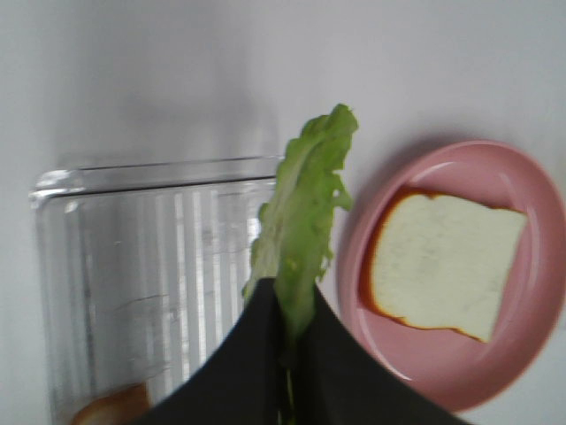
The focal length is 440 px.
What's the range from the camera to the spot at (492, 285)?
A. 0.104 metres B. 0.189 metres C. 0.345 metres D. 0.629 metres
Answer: C
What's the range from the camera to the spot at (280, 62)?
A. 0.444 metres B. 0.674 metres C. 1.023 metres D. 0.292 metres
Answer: D
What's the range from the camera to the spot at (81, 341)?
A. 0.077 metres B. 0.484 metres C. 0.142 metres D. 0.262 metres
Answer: D
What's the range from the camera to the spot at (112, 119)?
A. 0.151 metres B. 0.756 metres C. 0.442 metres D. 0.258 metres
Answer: D
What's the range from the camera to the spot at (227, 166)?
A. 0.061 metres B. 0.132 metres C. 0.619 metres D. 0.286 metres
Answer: D
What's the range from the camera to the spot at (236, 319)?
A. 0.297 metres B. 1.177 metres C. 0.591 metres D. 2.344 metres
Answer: A
